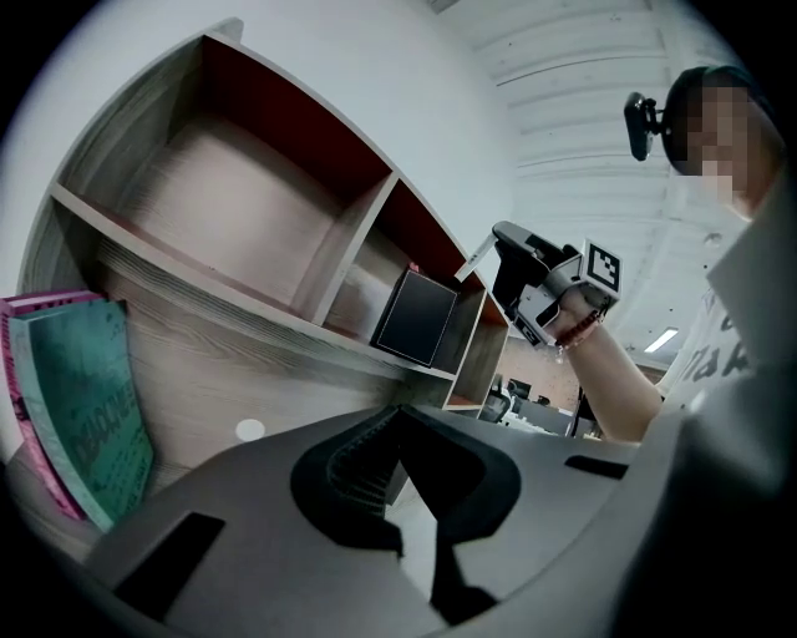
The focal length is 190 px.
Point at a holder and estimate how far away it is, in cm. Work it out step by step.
Location: (417, 318)
Edges: (399, 356), (434, 280)
Apparent size = √((434 - 399)² + (356 - 280)²) = 84 px
Physical size ≈ 11.6 cm
Depth = focal length × physical size / apparent size = 190 × 11.6 / 84 = 26.2 cm
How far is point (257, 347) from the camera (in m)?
0.24
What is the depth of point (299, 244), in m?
0.27
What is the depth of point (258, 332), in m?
0.24
